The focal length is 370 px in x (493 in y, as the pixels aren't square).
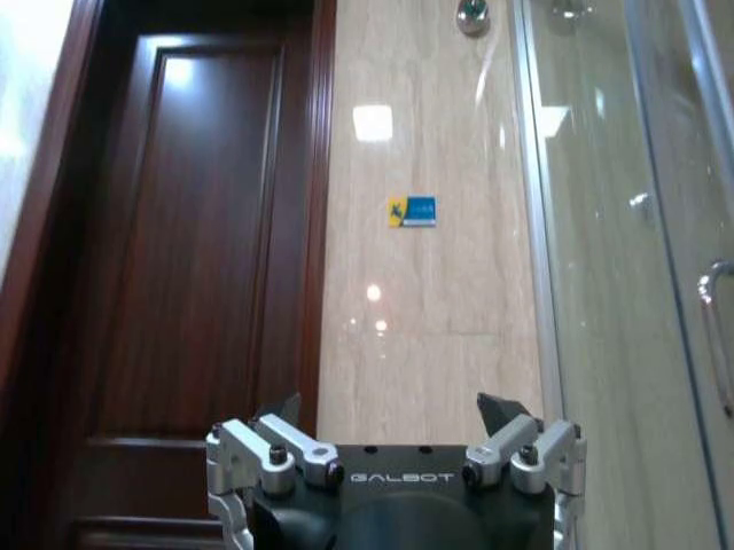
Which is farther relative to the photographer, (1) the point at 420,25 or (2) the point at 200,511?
(1) the point at 420,25

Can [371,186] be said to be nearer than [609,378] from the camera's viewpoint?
No

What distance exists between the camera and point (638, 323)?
2.122ft

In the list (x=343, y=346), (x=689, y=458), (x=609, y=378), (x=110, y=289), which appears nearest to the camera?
(x=689, y=458)

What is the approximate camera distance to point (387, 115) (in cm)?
101.9

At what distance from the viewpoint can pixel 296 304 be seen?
1.001 meters

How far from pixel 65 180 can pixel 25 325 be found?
1.006ft

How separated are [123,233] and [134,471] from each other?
0.500m

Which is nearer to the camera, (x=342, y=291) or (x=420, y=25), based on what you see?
(x=342, y=291)

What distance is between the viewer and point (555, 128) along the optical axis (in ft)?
3.184

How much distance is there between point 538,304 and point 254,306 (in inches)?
28.90

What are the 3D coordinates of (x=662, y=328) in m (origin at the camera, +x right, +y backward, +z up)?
(0.466, -0.594, -0.058)

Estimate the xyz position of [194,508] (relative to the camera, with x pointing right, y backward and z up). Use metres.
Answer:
(-0.434, -0.905, -0.419)

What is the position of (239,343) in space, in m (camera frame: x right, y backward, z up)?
(-0.352, -0.990, -0.126)

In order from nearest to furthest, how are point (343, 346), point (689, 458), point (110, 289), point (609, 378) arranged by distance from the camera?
point (689, 458), point (609, 378), point (343, 346), point (110, 289)

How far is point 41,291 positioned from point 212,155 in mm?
505

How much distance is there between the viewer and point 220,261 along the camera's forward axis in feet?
3.421

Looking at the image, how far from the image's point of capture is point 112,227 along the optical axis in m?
1.075

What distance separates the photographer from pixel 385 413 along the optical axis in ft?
2.796

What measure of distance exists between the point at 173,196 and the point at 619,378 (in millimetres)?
1162

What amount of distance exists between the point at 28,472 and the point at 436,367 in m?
1.012

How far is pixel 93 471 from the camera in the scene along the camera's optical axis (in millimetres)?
932

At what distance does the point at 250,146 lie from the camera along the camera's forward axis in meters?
1.118
